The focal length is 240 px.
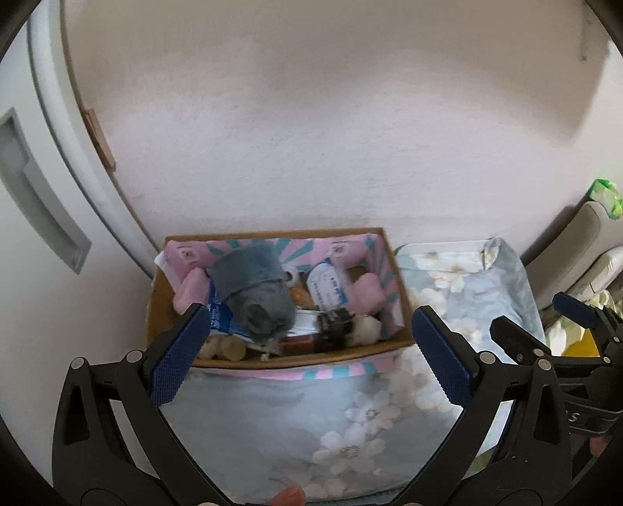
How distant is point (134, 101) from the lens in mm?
164

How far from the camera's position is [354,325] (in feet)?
0.962

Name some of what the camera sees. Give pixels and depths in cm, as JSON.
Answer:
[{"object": "blue-white packet", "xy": [218, 319], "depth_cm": 28.2}, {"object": "blue floral cloth", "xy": [312, 420], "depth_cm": 27.2}, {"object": "grey fuzzy sock", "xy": [253, 292], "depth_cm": 27.8}, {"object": "white tube", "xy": [325, 286], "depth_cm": 34.1}, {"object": "cardboard box", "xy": [273, 360], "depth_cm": 23.7}, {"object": "textured wall", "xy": [312, 136], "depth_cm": 24.2}]

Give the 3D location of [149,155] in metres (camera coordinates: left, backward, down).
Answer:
(0.193, -0.221, -0.112)

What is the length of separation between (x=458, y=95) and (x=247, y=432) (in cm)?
51.3

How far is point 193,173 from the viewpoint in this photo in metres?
0.255

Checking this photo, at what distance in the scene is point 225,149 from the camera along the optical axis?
24.0 cm

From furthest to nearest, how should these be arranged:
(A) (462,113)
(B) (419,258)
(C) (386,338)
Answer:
(B) (419,258) → (C) (386,338) → (A) (462,113)

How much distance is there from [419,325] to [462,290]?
15.37 inches

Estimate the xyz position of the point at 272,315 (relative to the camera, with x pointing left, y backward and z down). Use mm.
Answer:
(45, -270, 78)

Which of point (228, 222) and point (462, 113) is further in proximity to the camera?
point (228, 222)

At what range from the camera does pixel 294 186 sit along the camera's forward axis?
294 mm

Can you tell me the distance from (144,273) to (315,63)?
1.202 ft

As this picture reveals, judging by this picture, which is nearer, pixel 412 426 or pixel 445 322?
pixel 412 426

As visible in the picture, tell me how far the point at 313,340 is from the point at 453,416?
27.3 centimetres

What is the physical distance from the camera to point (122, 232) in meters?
0.245

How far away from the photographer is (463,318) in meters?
0.363

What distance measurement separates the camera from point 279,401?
286 millimetres
